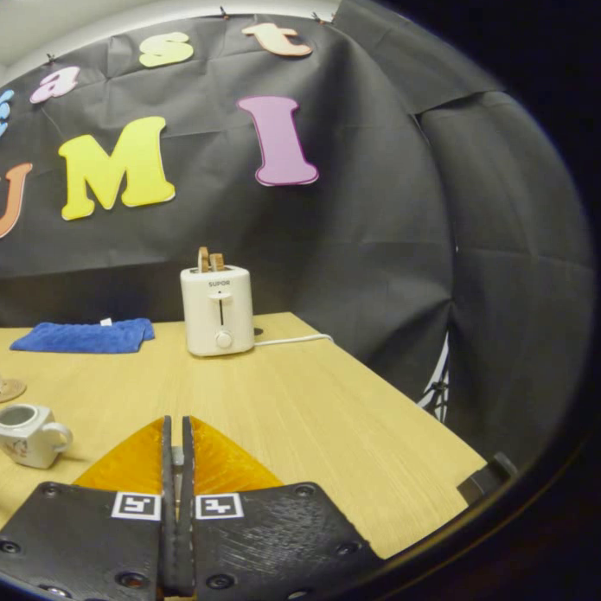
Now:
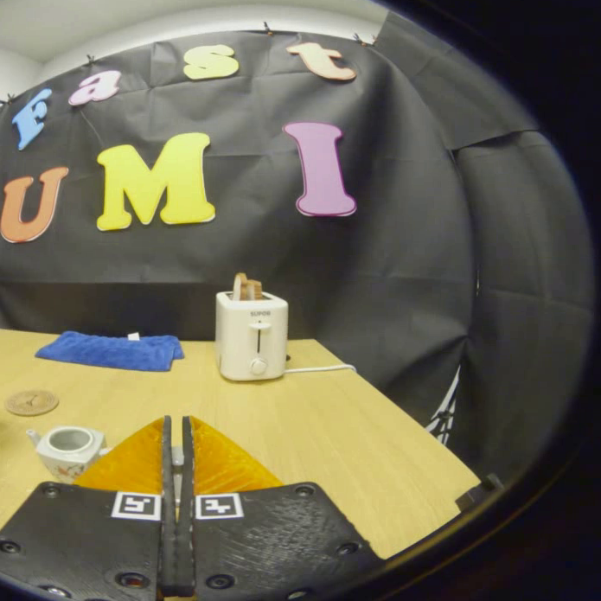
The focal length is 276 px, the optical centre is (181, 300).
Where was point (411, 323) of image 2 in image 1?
[390, 290]
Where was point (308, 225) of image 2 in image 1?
[269, 195]
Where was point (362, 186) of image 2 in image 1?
[325, 155]
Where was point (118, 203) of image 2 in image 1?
[81, 192]
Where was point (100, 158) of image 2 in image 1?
[61, 150]
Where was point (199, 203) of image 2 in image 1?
[158, 183]
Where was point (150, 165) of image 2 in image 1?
[109, 152]
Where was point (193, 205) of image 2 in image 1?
[153, 186]
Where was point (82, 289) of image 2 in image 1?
[52, 279]
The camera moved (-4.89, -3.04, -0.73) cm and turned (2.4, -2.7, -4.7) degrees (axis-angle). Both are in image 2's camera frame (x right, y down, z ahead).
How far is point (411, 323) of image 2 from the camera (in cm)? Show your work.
Match in image 1: (390, 290)
Lens distortion: too large to triangulate
Estimated depth ≈ 51.5 cm
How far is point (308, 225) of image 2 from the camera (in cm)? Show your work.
Match in image 1: (269, 195)
Lens distortion: too large to triangulate
Estimated depth ≈ 60.7 cm
